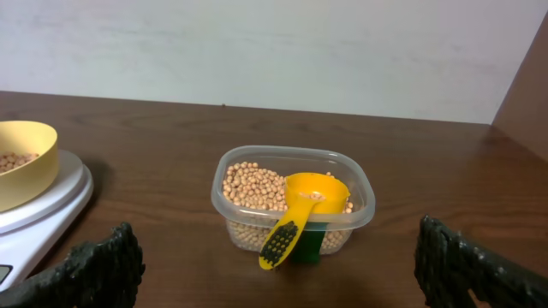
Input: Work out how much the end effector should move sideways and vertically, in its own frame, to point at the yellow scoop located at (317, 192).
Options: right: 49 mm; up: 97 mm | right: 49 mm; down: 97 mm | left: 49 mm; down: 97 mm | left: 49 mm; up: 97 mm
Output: right: 49 mm; down: 97 mm
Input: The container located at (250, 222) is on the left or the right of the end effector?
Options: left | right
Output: left
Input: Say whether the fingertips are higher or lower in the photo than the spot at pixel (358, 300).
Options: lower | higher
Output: higher
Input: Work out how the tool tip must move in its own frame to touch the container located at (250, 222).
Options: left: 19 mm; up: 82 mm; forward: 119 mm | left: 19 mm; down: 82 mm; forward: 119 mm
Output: left: 19 mm; down: 82 mm; forward: 119 mm
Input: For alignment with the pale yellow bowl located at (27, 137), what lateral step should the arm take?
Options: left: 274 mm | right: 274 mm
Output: left: 274 mm
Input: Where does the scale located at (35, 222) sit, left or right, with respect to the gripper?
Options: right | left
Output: left
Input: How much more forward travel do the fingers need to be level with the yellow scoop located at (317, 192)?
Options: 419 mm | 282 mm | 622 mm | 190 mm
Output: 190 mm
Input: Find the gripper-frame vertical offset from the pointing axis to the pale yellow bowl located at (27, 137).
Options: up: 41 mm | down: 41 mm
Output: down: 41 mm
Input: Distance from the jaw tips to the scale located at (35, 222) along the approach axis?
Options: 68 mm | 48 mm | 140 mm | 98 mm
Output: 140 mm
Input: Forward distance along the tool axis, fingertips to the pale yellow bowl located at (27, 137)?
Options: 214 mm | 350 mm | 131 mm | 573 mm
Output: 214 mm
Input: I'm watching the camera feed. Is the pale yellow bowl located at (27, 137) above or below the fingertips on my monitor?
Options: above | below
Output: above
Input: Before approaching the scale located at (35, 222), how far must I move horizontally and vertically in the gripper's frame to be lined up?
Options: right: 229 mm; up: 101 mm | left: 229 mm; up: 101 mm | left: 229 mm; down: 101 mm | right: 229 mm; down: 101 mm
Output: left: 229 mm; down: 101 mm
